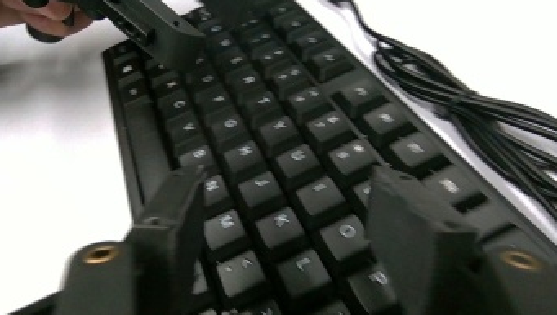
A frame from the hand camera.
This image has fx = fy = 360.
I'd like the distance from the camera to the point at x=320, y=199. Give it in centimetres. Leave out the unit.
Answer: 13.4
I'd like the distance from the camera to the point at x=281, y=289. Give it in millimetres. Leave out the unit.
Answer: 119
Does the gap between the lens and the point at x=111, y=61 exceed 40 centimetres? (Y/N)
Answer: N
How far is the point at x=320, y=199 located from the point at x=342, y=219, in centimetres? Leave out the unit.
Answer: 1.1
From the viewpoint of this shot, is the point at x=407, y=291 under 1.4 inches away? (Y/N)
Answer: N
